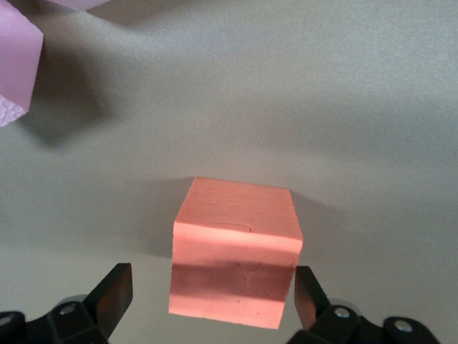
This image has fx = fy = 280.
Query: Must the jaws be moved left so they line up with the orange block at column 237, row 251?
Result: No
